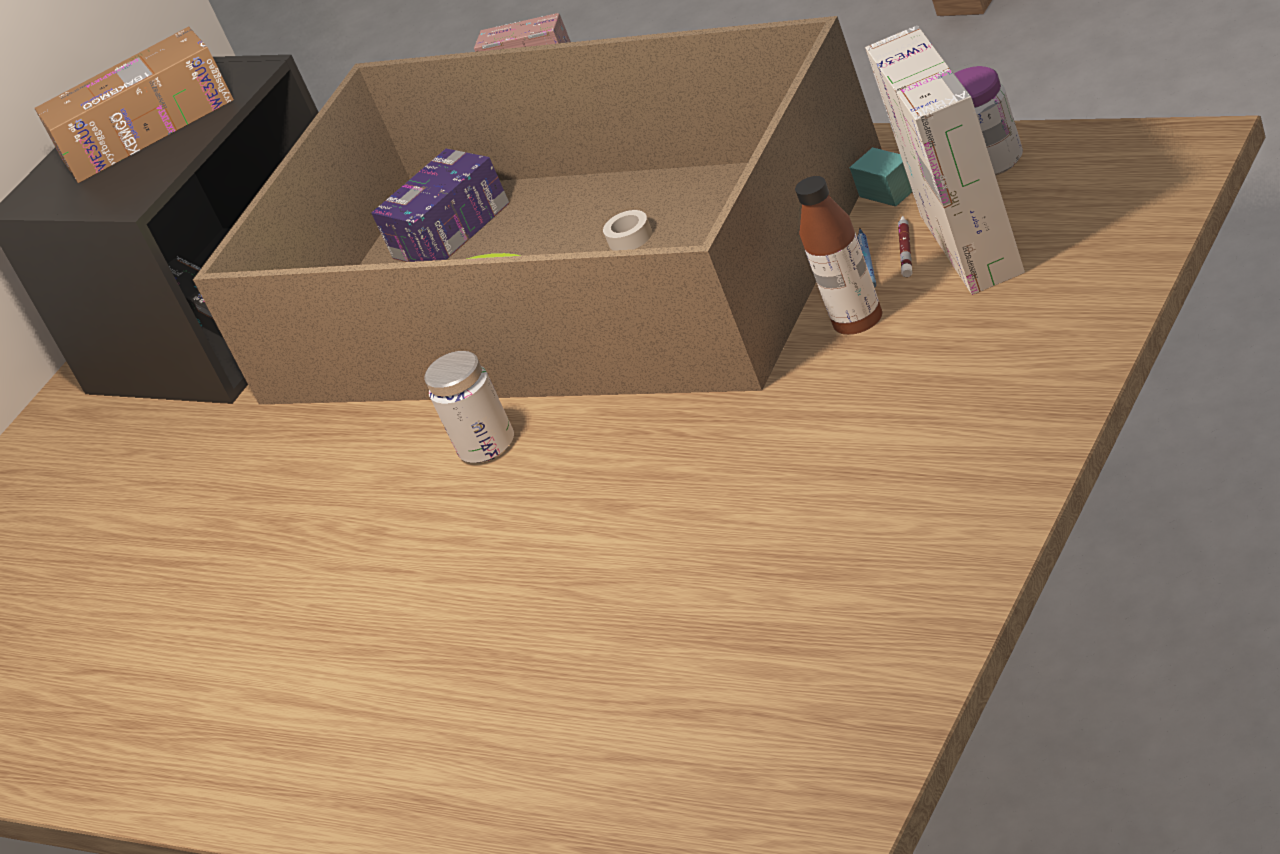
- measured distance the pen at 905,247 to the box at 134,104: 0.84 metres
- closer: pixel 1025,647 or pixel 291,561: pixel 291,561
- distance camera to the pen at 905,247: 2.73 metres
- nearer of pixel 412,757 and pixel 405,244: pixel 412,757
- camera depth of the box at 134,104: 2.90 metres
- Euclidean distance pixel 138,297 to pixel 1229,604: 1.27 metres
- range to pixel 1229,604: 3.10 metres
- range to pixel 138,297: 2.89 metres
